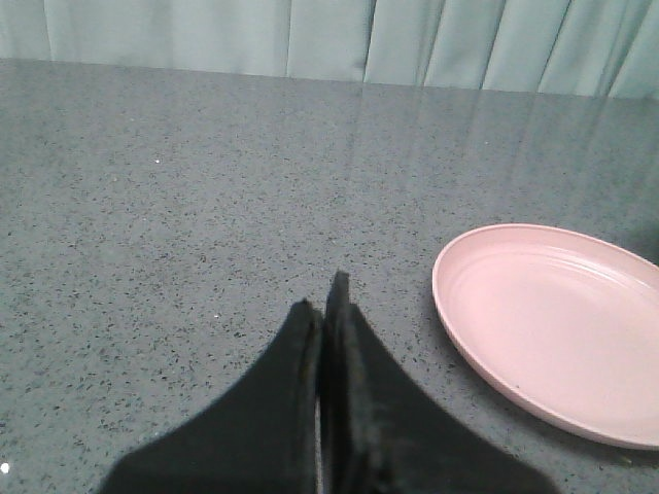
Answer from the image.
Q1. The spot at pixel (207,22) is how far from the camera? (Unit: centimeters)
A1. Somewhere near 70.1 cm.

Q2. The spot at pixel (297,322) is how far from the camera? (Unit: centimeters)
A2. Somewhere near 10.8 cm.

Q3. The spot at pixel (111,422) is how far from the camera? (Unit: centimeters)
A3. Somewhere near 26.3 cm.

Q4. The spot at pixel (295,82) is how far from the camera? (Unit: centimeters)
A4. Somewhere near 73.2 cm.

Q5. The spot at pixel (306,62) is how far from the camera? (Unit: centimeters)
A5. Somewhere near 74.5 cm.

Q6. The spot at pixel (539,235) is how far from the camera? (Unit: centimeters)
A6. Somewhere near 41.3 cm.

